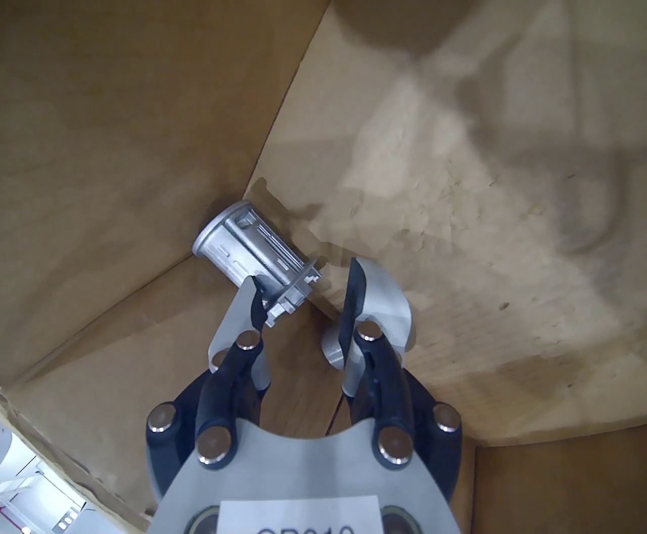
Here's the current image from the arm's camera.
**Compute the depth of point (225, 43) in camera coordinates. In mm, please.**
It's roughly 71 mm from the lens.

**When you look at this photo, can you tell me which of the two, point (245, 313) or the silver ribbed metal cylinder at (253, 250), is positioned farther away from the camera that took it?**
The silver ribbed metal cylinder at (253, 250).

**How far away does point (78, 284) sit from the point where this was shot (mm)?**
The camera is 92 mm from point (78, 284).

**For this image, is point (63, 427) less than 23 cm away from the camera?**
yes

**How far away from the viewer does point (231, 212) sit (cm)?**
Estimated at 13.2 cm.

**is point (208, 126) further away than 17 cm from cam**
no

